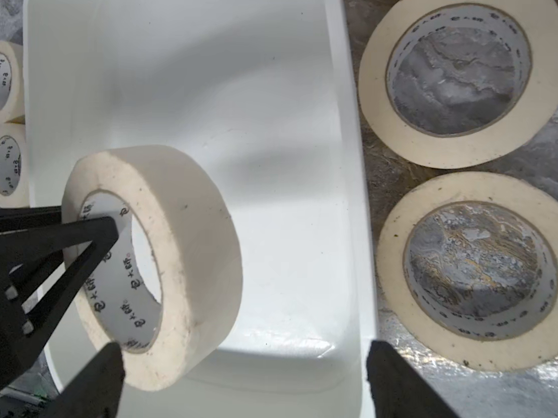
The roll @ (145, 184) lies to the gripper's left.
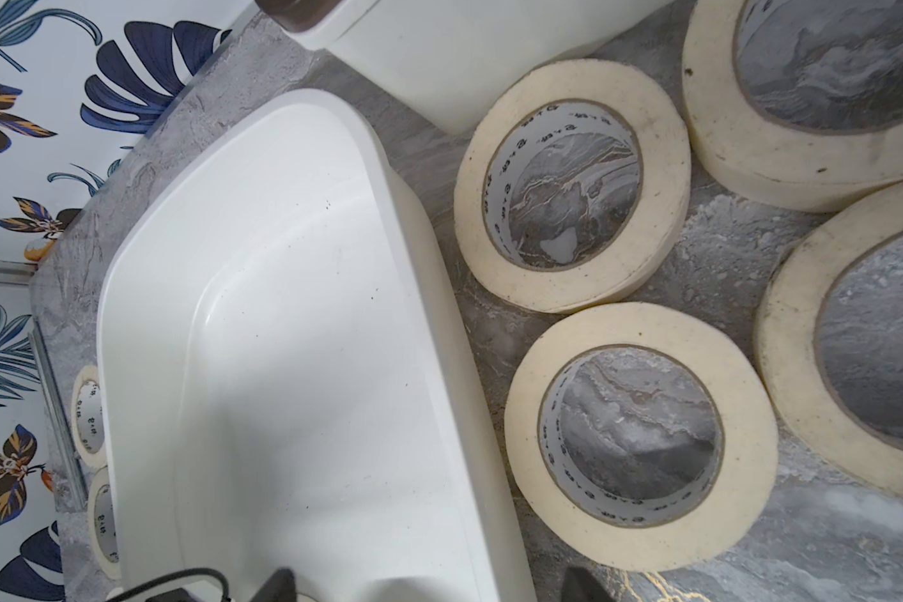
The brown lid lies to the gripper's left.
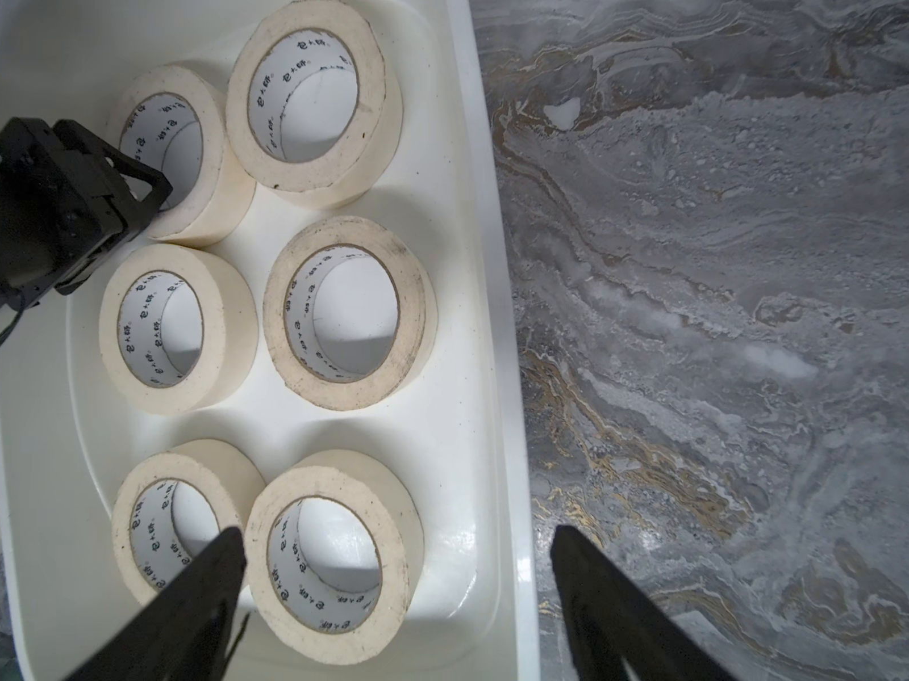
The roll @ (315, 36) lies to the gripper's left.
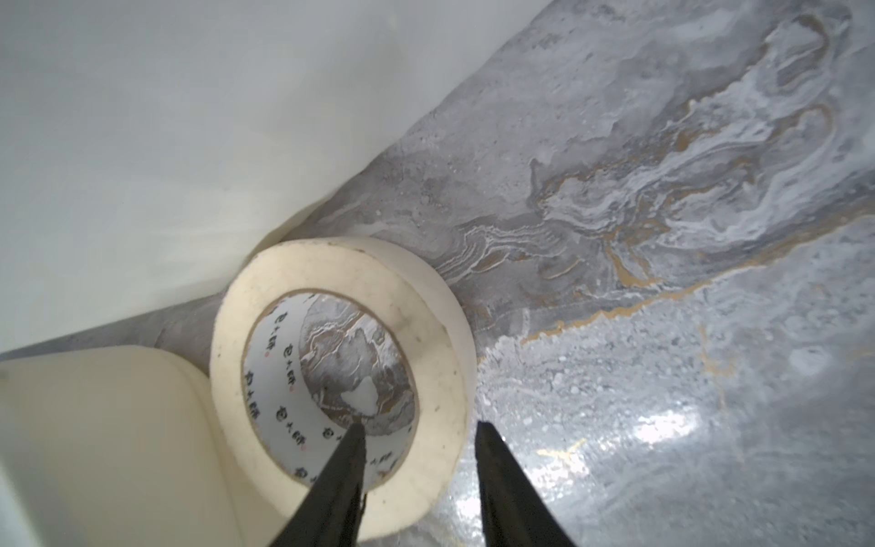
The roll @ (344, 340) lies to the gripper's left.
